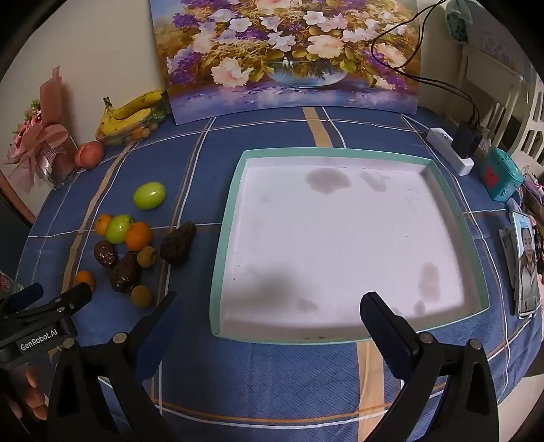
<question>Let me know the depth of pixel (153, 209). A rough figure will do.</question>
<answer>About 0.27 meters</answer>
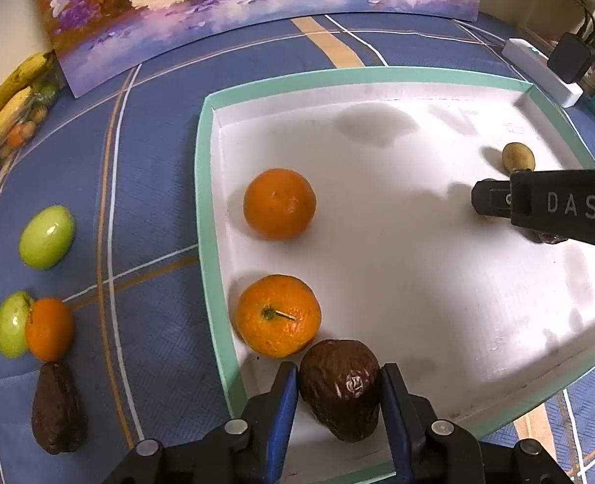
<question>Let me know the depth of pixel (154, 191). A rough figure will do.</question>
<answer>About 0.19 meters</answer>
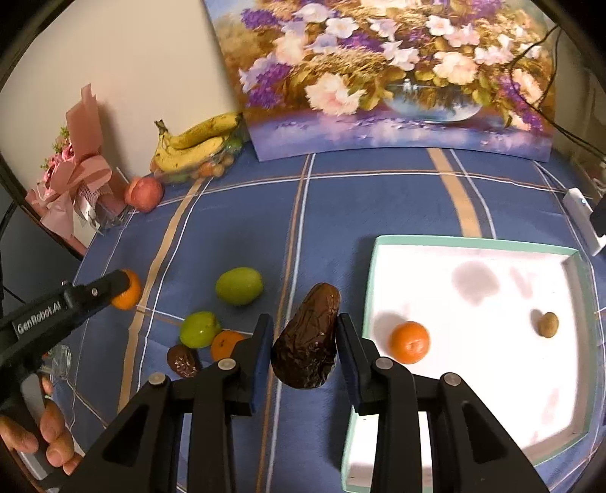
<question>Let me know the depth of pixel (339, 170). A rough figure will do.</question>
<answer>About 0.32 meters</answer>
